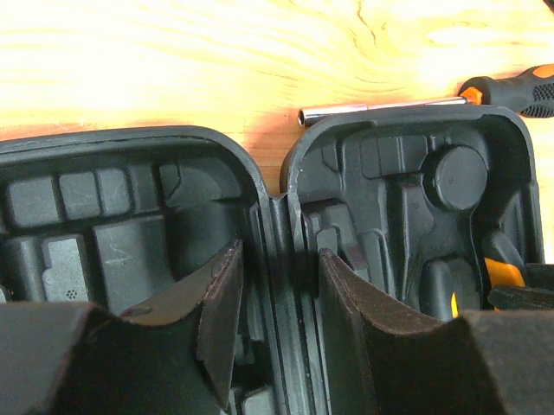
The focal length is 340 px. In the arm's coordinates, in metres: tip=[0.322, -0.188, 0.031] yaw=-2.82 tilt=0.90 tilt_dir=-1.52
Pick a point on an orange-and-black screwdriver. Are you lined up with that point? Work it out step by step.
Orange-and-black screwdriver: at (525, 92)
Spot straight below the gripper: (280, 252)
Offset right in the image: about 0.140 m
Offset up in the image: about 0.085 m
Image right, in the arm's axes = (cos(yaw), sin(yaw)) = (cos(-2.82), sin(-2.82)) = (-0.949, -0.316)
Image up, in the arm's axes = (-sin(yaw), cos(yaw)) = (0.316, -0.949)
Move = offset right * image right + offset up * image up = 0.140 * (-0.949, -0.316) + 0.085 * (0.316, -0.949) = (-0.106, -0.125) m
Target = tip + move = (0.322, -0.188) + (-0.106, -0.125) = (0.216, -0.313) m
Length of the move = sqrt((-0.106)^2 + (-0.125)^2) = 0.164 m
Lined up (within 0.02 m)? 0.164 >= 0.02, so no
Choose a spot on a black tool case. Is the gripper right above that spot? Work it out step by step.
Black tool case: at (258, 332)
Spot straight below the gripper: (280, 252)
Offset right in the image: about -0.009 m
Offset up in the image: about -0.035 m
Image right, in the arm's axes = (cos(yaw), sin(yaw)) = (cos(-2.82), sin(-2.82)) = (-0.949, -0.316)
Image up, in the arm's axes = (-sin(yaw), cos(yaw)) = (0.316, -0.949)
Move = offset right * image right + offset up * image up = -0.009 * (-0.949, -0.316) + (-0.035) * (0.316, -0.949) = (-0.003, 0.036) m
Target = tip + move = (0.322, -0.188) + (-0.003, 0.036) = (0.319, -0.152) m
Length of the move = sqrt((-0.003)^2 + 0.036^2) = 0.036 m
Lined up (within 0.02 m)? 0.036 >= 0.02, so no
